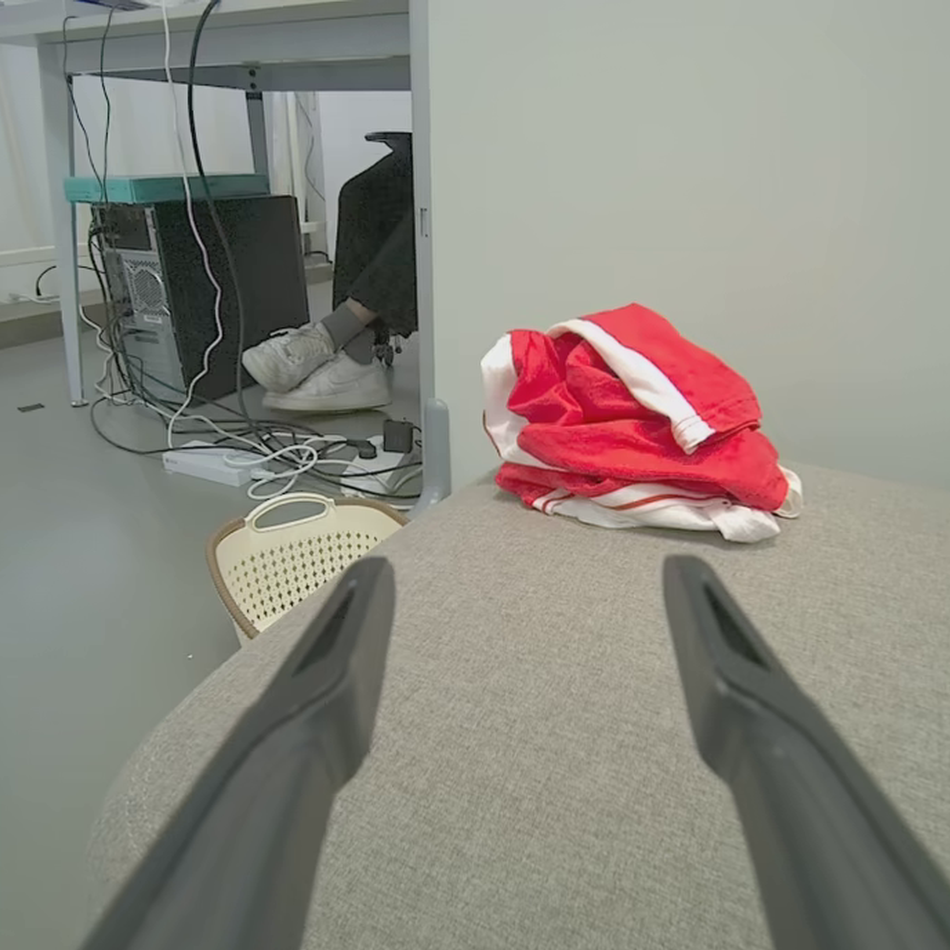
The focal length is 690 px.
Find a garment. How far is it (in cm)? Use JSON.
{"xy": [622, 416], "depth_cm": 43.6}
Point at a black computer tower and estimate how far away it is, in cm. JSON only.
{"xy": [162, 287], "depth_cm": 154.6}
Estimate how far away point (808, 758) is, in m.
0.07
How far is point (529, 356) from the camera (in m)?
0.48
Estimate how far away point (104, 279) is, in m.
1.62
